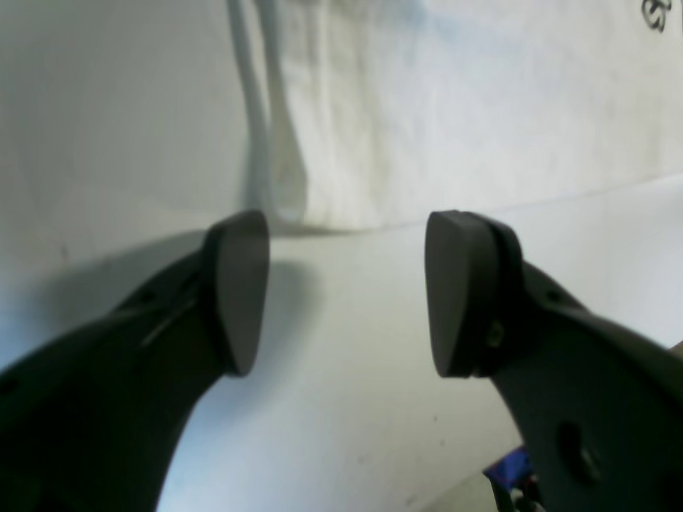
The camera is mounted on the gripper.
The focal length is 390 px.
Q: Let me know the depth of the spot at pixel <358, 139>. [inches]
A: 5.5 inches
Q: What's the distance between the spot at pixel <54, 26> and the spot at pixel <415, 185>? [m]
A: 0.119 meters
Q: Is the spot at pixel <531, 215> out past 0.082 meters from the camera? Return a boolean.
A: true
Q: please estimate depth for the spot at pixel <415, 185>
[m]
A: 0.152 meters
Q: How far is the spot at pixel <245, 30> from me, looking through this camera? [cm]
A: 11.9 centimeters
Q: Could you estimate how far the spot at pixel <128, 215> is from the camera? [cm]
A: 11.2 centimeters
